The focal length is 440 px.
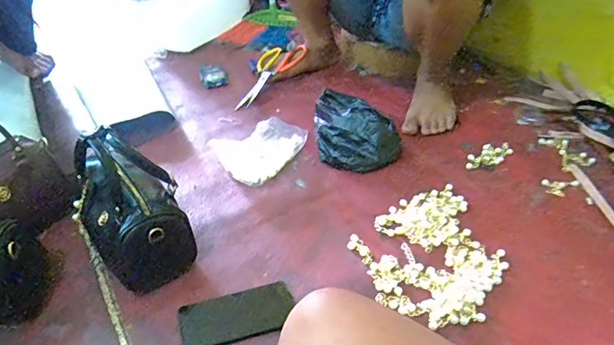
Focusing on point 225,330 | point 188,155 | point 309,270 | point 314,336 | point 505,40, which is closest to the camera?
point 314,336

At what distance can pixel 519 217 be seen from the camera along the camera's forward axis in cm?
83.3

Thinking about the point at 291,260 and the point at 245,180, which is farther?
the point at 245,180

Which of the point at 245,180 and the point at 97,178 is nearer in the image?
the point at 97,178

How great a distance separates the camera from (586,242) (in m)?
0.79

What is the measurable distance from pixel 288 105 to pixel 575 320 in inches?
28.44

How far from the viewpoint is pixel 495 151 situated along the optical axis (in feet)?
3.20

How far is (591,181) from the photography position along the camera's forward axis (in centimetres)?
91.4

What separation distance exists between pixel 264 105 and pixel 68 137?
498 millimetres

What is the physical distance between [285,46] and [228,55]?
19.7cm

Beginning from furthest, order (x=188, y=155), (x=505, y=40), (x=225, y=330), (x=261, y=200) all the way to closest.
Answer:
(x=505, y=40), (x=188, y=155), (x=261, y=200), (x=225, y=330)

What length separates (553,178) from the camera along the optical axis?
907 millimetres

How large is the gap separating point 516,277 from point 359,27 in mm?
751

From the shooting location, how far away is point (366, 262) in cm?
71.9

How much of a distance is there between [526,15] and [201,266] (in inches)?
37.72

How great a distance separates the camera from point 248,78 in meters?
1.25

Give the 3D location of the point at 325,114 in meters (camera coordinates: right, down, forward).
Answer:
(0.037, -0.121, 0.962)

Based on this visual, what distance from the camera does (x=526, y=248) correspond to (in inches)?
30.19

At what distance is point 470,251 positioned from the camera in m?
0.74

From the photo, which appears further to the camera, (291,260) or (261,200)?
(261,200)

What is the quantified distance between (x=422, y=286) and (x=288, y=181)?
324 millimetres

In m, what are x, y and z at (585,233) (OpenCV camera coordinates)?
(0.479, 0.108, 0.803)

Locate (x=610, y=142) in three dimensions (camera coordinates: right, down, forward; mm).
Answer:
(633, -60, 994)
